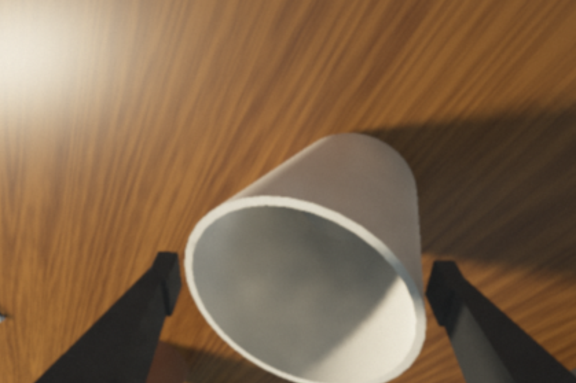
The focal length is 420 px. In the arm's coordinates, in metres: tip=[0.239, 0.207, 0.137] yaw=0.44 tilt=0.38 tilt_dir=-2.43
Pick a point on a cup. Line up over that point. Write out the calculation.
Cup: pixel (318, 268)
Spot straight below the gripper: (350, 185)
Error right in the picture ≈ -0.006 m
Error up in the picture ≈ -0.038 m
Picture right, in the arm's axes = (cos(yaw), sin(yaw)) = (cos(0.44), sin(0.44)) = (0.905, 0.426)
Picture up, in the arm's axes = (-sin(yaw), cos(yaw)) = (-0.426, 0.905)
Move = error right * picture right + error up * picture up = -0.006 * (0.905, 0.426) + (-0.038) * (-0.426, 0.905) = (0.011, -0.037) m
Target = tip + move = (0.239, 0.207) + (0.011, -0.037) = (0.250, 0.170) m
Length of the move = sqrt(0.011^2 + (-0.037)^2) = 0.039 m
Lined up before the move (within 0.02 m)? 0.039 >= 0.02, so no
